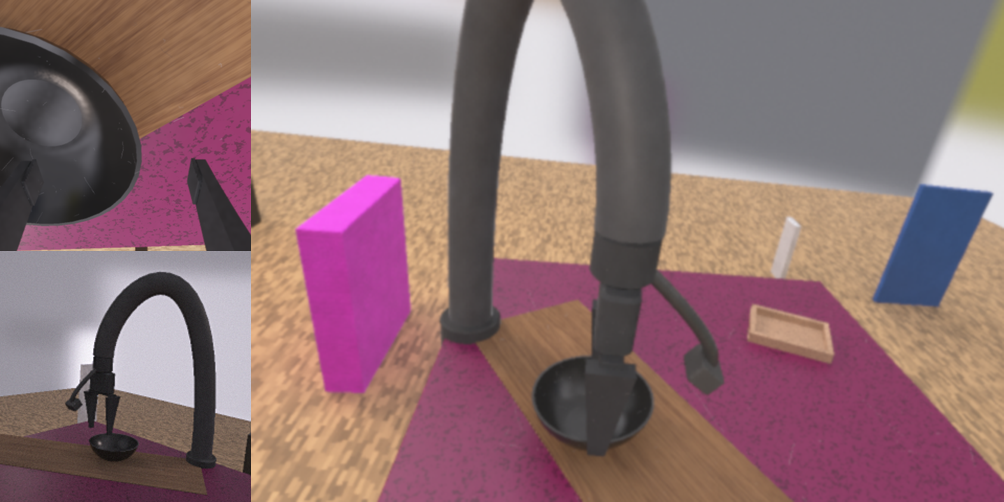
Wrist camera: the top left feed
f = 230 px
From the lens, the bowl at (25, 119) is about 176 millimeters away.
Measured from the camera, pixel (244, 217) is 250 millimeters away.
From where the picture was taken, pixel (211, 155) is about 199 millimeters away.
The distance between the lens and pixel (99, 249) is 2159 millimeters.
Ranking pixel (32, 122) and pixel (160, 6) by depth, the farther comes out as pixel (32, 122).
